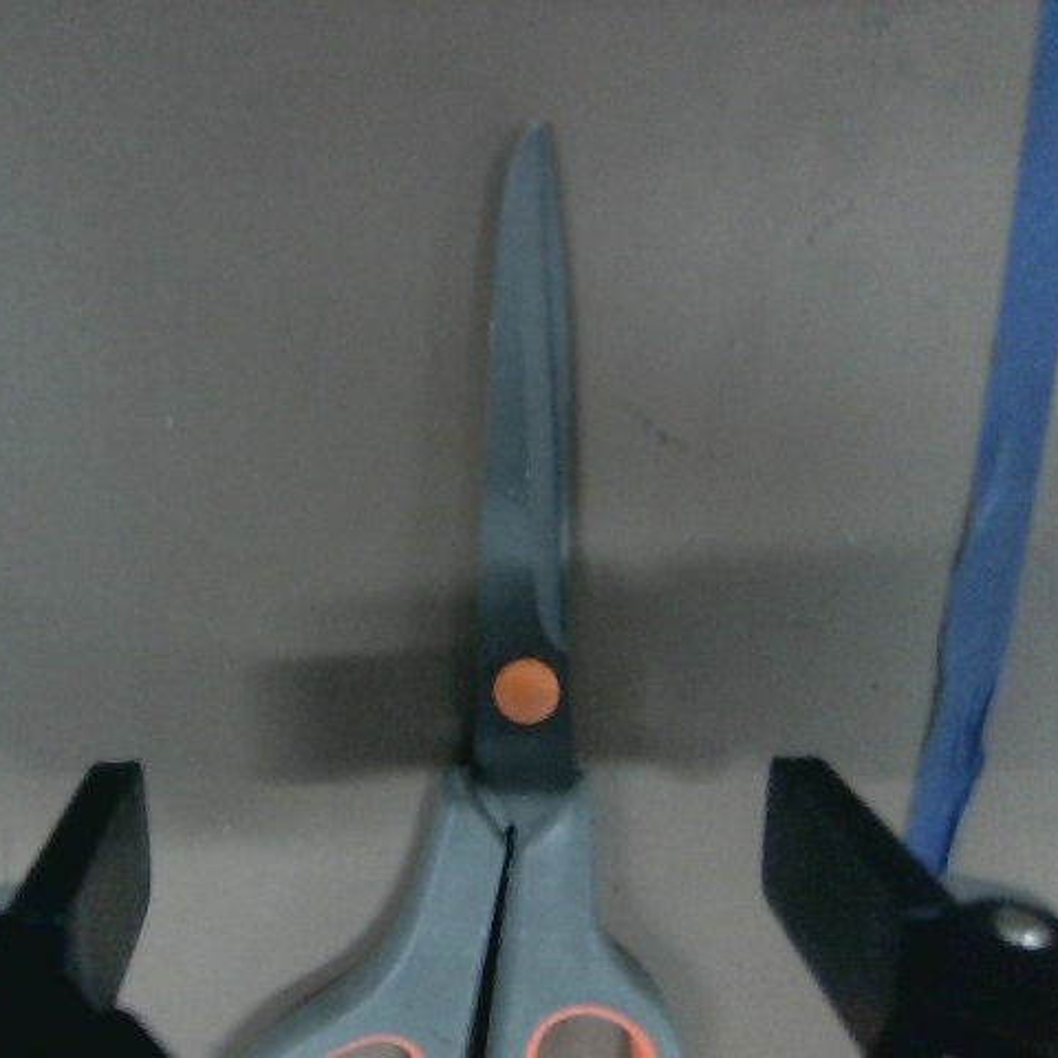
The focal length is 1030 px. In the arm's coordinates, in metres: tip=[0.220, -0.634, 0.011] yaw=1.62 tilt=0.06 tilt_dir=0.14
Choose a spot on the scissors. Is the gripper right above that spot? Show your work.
Scissors: pixel (521, 552)
Going straight down, the gripper lands at: (455, 770)
Offset right in the picture ≈ 0.010 m
Offset up in the picture ≈ 0.036 m
Picture right, in the arm's axes = (cos(yaw), sin(yaw)) = (cos(1.62), sin(1.62)) = (-0.049, 0.999)
Picture up, in the arm's axes = (-sin(yaw), cos(yaw)) = (-0.999, -0.049)
Move = offset right × picture right + offset up × picture up = 0.010 × (-0.049, 0.999) + 0.036 × (-0.999, -0.049) = (-0.036, 0.008) m
New position = tip + move = (0.220, -0.634) + (-0.036, 0.008) = (0.184, -0.626) m
Distance to move = √((-0.036)² + 0.008²) = 0.037 m
Lined up (within 0.02 m)? 0.037 ≥ 0.02, so no
